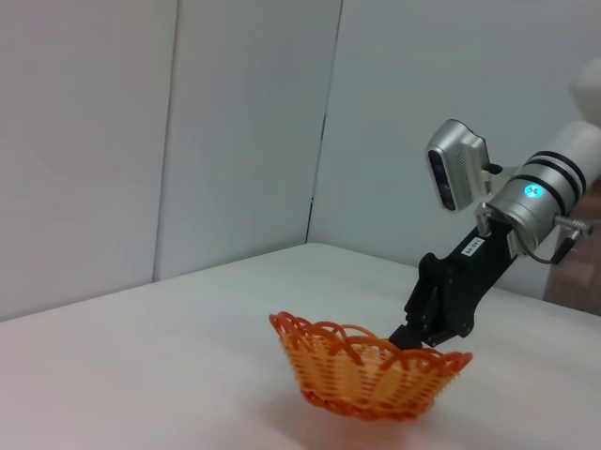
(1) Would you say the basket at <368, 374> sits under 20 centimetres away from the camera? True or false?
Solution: False
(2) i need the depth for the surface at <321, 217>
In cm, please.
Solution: 98.4 centimetres
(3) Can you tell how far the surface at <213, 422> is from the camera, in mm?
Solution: 395 millimetres
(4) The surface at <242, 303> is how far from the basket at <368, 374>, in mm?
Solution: 300 millimetres
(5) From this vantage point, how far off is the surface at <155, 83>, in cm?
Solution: 59.9 centimetres
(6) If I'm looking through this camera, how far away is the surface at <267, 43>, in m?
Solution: 0.760 metres
